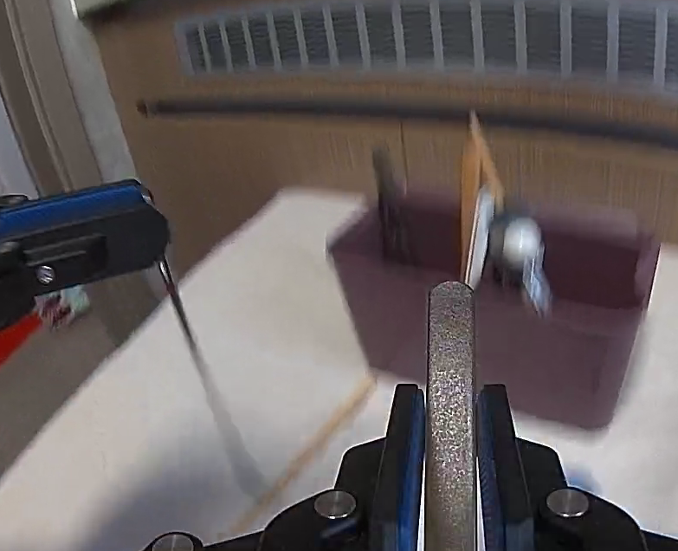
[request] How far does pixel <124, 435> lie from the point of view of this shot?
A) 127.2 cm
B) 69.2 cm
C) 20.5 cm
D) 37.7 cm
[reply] D
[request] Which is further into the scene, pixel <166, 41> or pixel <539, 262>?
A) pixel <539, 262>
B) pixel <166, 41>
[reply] B
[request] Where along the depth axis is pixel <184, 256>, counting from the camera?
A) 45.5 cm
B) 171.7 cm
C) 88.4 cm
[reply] C
